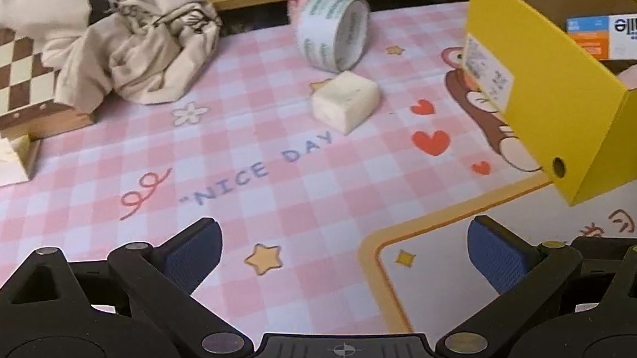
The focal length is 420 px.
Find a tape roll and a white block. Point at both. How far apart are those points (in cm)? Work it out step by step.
Tape roll: pixel (335, 31), depth: about 39.2 cm
White block: pixel (346, 99), depth: about 36.7 cm
Offset in the image plane: about 6.8 cm
Depth offset = 39.2 - 36.7 = 2.5 cm
Total distance = sqrt(offset in the image plane^2 + depth offset^2) = sqrt(6.8^2 + 2.5^2) = 7.2 cm
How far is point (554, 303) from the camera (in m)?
0.073
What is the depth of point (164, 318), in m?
0.064
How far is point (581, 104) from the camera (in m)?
0.272
